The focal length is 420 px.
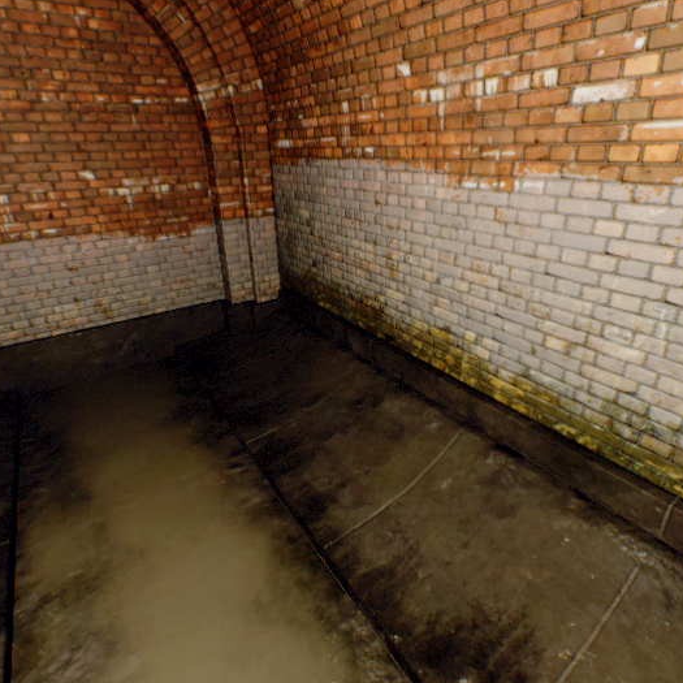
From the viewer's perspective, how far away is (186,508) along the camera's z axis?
3.20 m

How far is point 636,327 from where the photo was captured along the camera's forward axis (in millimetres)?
2187

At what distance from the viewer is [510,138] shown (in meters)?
2.42

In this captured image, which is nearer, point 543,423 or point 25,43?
point 543,423

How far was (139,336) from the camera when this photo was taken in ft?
16.8

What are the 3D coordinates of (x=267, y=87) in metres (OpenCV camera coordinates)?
(-0.82, -2.81, 4.45)

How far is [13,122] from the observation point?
12.6 feet

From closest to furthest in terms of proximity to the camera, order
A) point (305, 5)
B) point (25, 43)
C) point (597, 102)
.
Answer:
point (597, 102) → point (305, 5) → point (25, 43)

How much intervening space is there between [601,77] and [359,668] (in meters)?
3.19

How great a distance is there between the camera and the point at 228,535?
297cm

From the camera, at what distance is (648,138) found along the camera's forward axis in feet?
6.18

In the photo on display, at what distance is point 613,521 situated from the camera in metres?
2.43

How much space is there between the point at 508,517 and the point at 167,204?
4.66 metres

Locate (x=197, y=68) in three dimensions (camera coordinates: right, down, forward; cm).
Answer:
(-152, -289, 424)

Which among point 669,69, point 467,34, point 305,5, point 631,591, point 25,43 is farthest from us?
point 25,43

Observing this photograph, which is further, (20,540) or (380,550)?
(20,540)

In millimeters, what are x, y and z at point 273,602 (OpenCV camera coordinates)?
(-398, 1533, 2548)

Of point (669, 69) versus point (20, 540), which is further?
point (20, 540)

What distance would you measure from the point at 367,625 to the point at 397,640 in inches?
9.6

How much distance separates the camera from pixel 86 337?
4784 millimetres

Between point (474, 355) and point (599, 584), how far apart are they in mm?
1528

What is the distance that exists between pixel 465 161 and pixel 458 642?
279cm

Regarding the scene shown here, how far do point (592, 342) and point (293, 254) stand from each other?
3.63 metres
